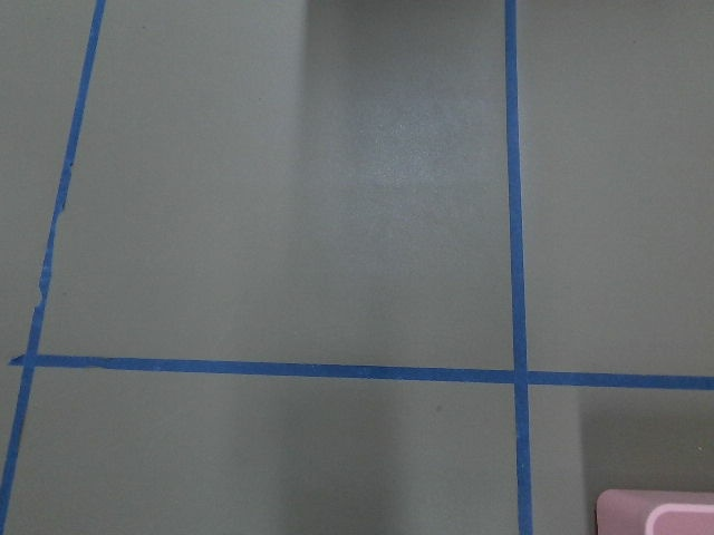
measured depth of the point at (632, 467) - 376 mm.
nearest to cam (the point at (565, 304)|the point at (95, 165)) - The point at (565, 304).
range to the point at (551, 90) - 453 mm.
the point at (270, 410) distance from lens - 407 mm.
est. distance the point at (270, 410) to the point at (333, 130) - 246 mm.
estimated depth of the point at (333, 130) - 461 mm.
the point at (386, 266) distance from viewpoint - 427 mm.
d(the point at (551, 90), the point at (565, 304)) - 190 mm.
